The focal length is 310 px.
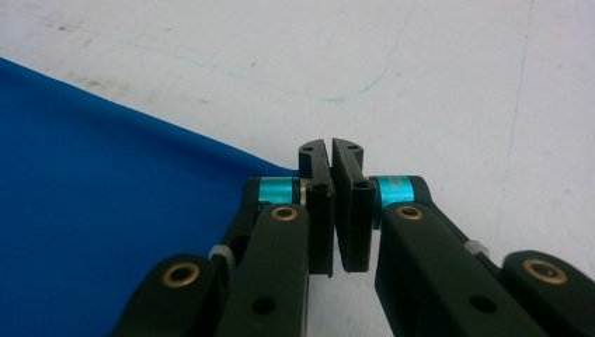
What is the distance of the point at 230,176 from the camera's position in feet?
0.470

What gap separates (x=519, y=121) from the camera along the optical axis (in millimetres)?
154

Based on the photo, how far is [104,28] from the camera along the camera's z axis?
219mm

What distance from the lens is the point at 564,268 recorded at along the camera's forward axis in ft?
0.184

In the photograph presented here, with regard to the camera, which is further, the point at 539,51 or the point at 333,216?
the point at 539,51

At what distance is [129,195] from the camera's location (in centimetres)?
14.2

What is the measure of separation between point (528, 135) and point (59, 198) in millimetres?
229

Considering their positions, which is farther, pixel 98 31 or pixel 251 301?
pixel 98 31

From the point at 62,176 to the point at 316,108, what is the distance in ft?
0.436

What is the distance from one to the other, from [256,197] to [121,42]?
18.9 centimetres

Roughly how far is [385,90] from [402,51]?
0.035 metres

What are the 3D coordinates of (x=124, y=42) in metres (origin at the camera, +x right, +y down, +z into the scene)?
(-0.119, -0.086, 0.209)

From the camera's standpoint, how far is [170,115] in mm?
171

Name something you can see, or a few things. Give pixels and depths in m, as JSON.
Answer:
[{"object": "cloth", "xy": [90, 211], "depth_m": 0.139}]

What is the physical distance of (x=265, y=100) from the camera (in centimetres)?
17.2

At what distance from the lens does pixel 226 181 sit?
142 millimetres

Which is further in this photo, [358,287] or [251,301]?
[358,287]

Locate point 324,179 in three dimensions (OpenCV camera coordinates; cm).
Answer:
(0.8, 0.3, 8.9)
